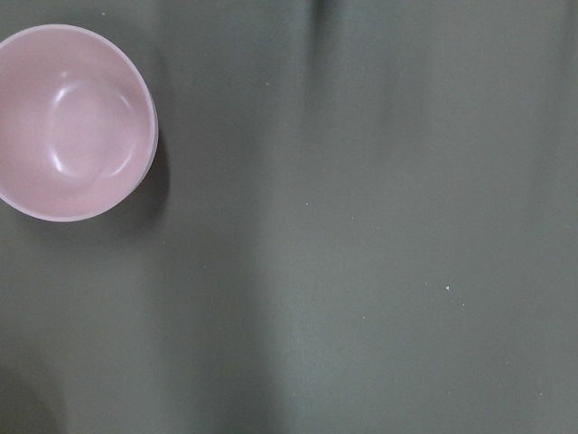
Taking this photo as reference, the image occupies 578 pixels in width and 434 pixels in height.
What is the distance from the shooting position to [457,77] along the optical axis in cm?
33.4

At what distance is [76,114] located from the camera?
0.345 m

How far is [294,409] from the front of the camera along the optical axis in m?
0.360

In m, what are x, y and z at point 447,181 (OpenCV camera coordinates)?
(0.129, -0.028, 0.341)

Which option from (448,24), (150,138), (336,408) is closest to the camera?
(150,138)

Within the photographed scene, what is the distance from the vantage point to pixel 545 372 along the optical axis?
353 mm

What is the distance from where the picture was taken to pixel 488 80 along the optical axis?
33.4 centimetres

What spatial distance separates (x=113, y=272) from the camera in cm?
35.5

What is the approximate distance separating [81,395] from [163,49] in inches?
11.94

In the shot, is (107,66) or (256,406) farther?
(256,406)

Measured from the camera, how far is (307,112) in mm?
340

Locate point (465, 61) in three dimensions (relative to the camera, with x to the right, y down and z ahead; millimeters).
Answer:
(140, -123, 333)

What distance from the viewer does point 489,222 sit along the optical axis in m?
0.344

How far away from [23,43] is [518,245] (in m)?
0.411

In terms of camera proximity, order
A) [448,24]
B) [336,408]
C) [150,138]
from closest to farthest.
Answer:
[150,138] < [448,24] < [336,408]

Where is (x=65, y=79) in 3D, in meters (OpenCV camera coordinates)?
(-0.182, -0.110, 0.337)

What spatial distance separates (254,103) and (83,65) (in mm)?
137

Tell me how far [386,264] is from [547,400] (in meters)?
0.183

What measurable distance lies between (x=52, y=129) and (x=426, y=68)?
30.9cm

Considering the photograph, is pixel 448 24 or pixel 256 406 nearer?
pixel 448 24

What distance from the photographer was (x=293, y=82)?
338 millimetres

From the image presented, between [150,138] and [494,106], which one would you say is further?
[494,106]

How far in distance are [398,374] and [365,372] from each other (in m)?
0.028
